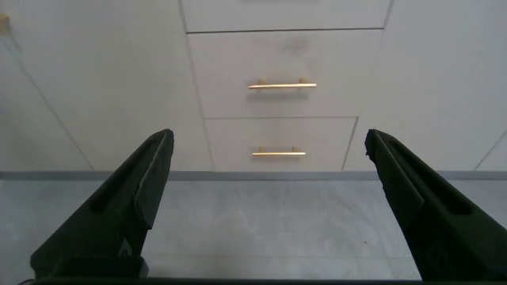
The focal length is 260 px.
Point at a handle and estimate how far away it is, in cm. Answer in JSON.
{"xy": [303, 84], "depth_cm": 60.7}
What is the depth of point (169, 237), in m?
0.799
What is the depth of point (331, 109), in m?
0.673
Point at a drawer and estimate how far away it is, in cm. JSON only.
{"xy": [318, 135], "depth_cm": 73.5}
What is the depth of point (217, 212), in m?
0.849
